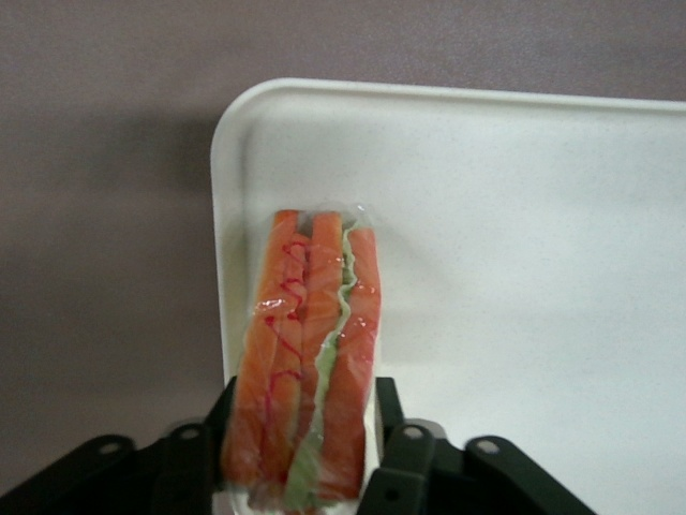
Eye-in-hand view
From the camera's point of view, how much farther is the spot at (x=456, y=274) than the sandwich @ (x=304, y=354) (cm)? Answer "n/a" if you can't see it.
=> 6.9 cm
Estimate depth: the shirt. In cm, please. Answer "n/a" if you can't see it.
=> n/a
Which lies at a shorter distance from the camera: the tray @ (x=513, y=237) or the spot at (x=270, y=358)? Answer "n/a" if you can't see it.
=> the spot at (x=270, y=358)
